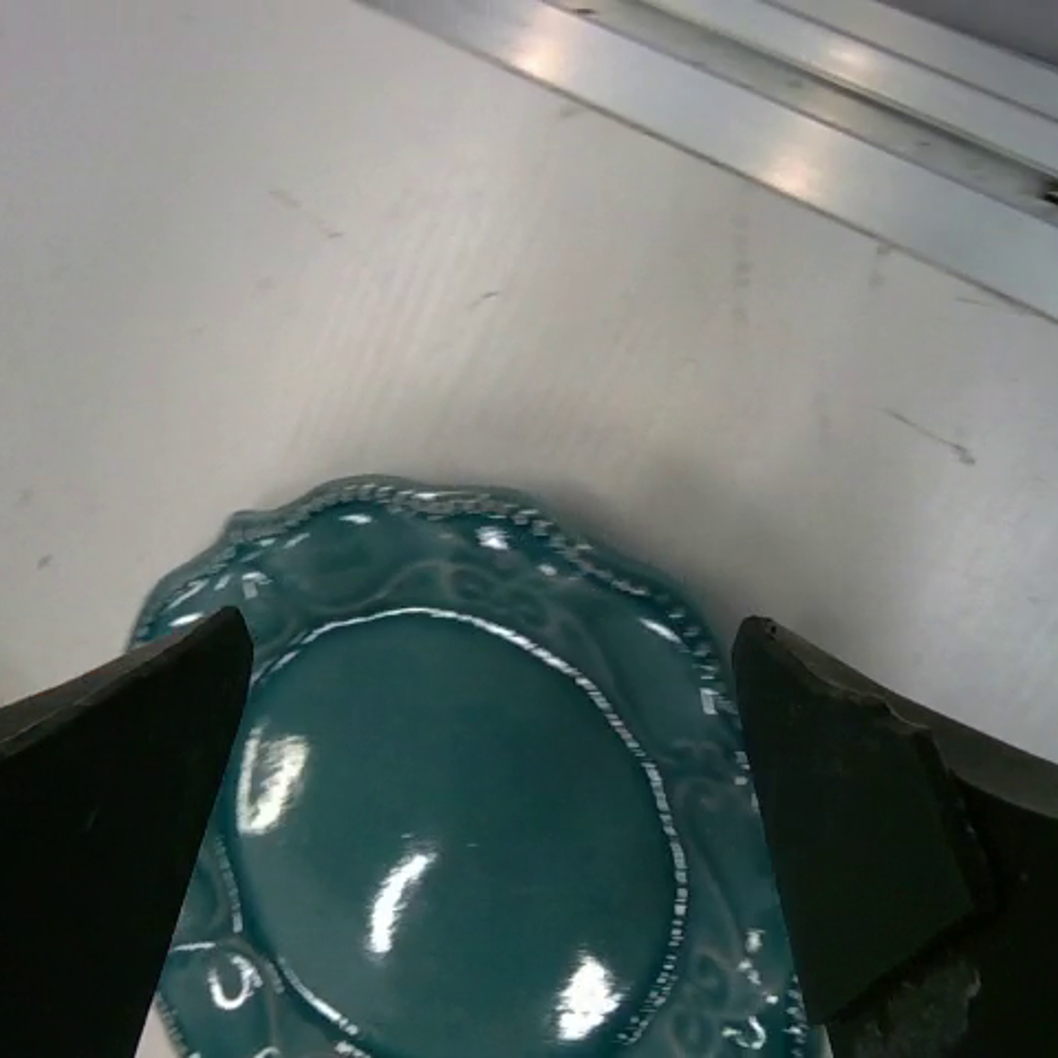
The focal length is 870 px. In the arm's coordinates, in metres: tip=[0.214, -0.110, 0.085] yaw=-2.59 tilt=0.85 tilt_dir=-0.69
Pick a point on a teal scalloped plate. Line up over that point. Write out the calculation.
Teal scalloped plate: at (483, 847)
Where the gripper would land: (570, 596)
Offset right in the picture ≈ -0.029 m
Offset up in the picture ≈ -0.072 m
Picture right, in the arm's axes = (cos(yaw), sin(yaw)) = (cos(-2.59), sin(-2.59)) = (-0.852, -0.524)
Picture up, in the arm's axes = (-sin(yaw), cos(yaw)) = (0.524, -0.852)
Move = offset right × picture right + offset up × picture up = -0.029 × (-0.852, -0.524) + (-0.072) × (0.524, -0.852) = (-0.013, 0.077) m
New position = tip + move = (0.214, -0.110) + (-0.013, 0.077) = (0.201, -0.033) m
Length of the move = √((-0.013)² + 0.077²) = 0.078 m
Lined up to begin with (within 0.02 m)? 0.078 ≥ 0.02, so no
